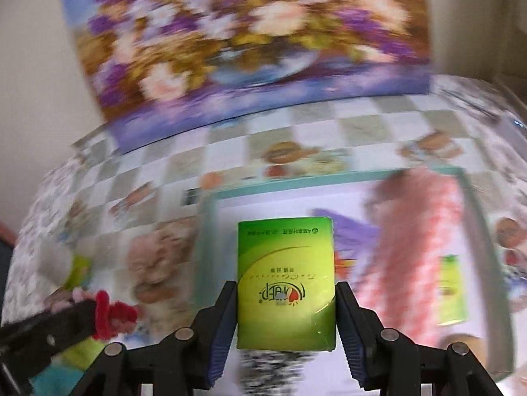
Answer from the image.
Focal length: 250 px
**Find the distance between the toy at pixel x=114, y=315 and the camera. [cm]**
Looks like 10.7 centimetres.

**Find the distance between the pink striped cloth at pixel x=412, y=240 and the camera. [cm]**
Looks like 18.5 centimetres.

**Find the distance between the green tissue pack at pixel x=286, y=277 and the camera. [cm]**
Looks like 10.7 centimetres.

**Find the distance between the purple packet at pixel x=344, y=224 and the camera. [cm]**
Looks like 22.9 centimetres.

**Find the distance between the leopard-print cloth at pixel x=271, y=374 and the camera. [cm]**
Looks like 17.3 centimetres.

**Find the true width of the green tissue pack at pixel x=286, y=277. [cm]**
About 4.4 centimetres.

